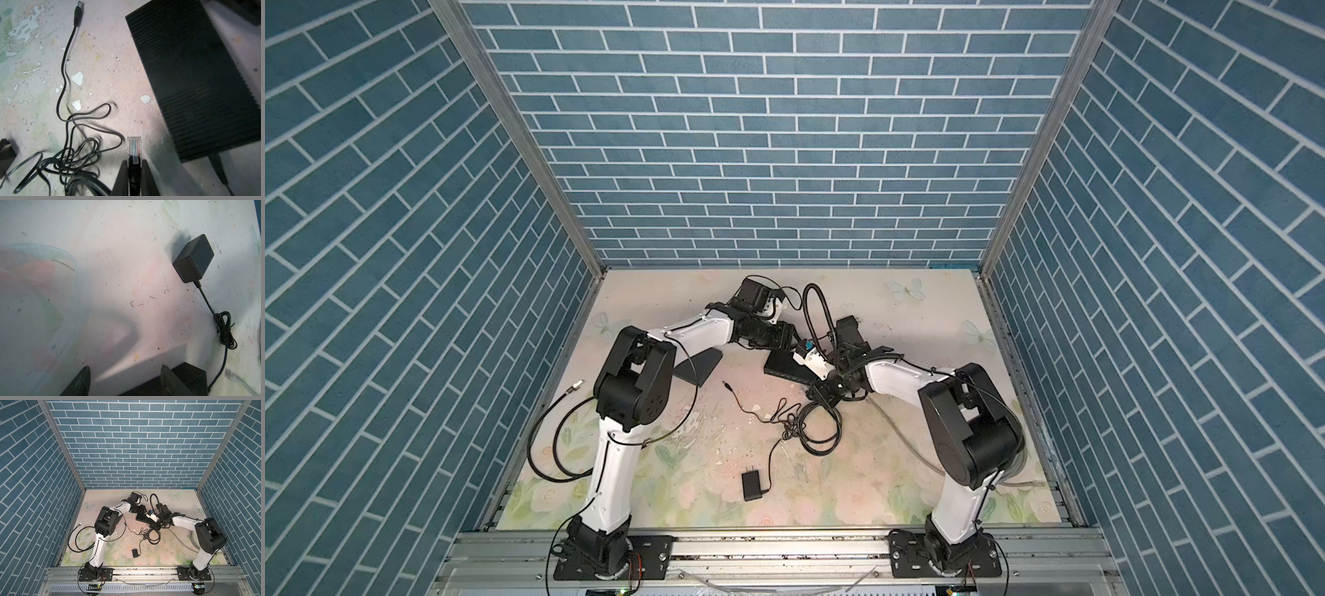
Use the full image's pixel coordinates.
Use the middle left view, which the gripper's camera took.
From where the picture was taken, the spot at pixel (49,228) is about 0.092 meters away.
The picture puts the spot at pixel (55,245) at a depth of 0.092 meters.
The direct distance between the spot at pixel (55,245) and the spot at pixel (106,373) works out to 0.117 meters.
Measured from the camera, the spot at pixel (143,262) is 0.136 meters away.
